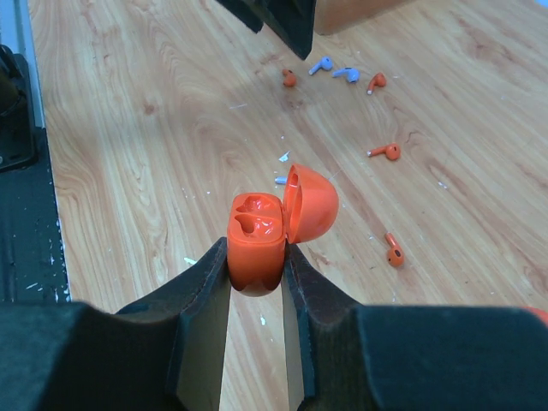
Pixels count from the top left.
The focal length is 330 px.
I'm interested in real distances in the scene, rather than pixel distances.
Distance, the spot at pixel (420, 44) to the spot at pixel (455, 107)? 124 mm
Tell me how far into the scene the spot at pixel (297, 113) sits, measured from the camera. 383 mm
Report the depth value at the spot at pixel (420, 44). 450 mm
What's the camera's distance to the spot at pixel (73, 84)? 416 mm
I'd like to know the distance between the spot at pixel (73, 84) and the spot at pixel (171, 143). 174 mm
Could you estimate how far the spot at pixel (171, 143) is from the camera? 362 mm
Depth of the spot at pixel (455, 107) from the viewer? 385 mm
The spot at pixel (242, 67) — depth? 428 mm
